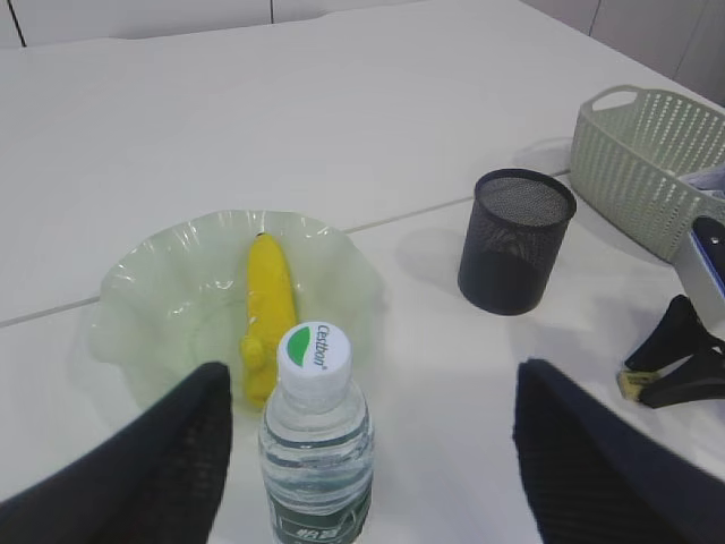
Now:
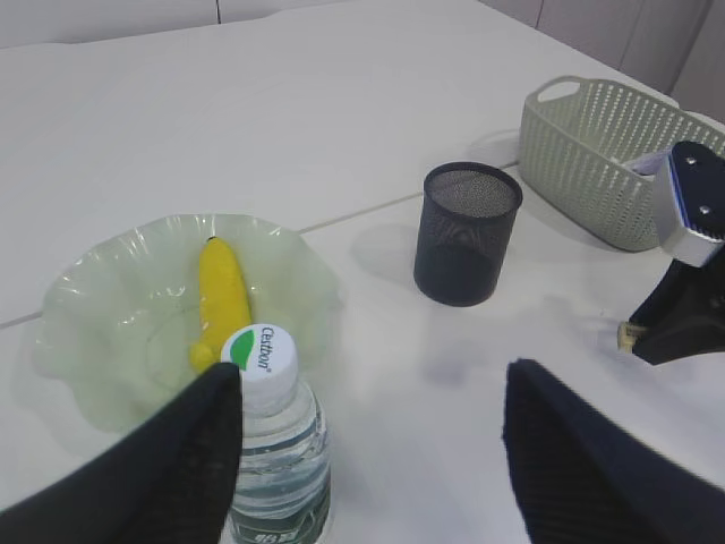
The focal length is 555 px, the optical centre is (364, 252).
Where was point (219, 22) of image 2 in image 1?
[272, 21]
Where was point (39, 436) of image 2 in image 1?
[90, 418]
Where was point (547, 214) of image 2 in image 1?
[597, 226]
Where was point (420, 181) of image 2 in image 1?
[470, 187]
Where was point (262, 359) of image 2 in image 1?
[317, 356]
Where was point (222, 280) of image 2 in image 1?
[270, 276]
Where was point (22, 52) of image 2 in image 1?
[83, 46]
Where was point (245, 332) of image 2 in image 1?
[301, 329]
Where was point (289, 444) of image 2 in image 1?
[337, 442]
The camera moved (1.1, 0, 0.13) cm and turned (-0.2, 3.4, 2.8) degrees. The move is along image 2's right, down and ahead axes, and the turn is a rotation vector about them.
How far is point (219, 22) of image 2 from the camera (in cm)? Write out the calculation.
Match in image 1: (272, 21)
Lens distortion: small
Corrected for the turn = (272, 21) rotated by (0.2, -3.4, -2.8) degrees = (226, 22)
Disparity in x = 226 - 219 = 7 px, too small to triangulate
Depth by eye: about 99.9 cm
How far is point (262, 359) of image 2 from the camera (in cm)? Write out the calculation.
Match in image 1: (317, 356)
Lens distortion: small
Corrected for the turn = (317, 356) rotated by (0.2, -3.4, -2.8) degrees = (289, 358)
Disparity in x = 289 - 262 = 27 px
Pixels from centre = 289 - 364 = -75 px
Depth = (focal length * move right - pixels from centre * move ahead) / disparity = (555 * 1.1 - (-75) * 0.13) / 27 = (610.5 - (-9.75)) / 27 = 620.25 / 27 = 23.0 cm
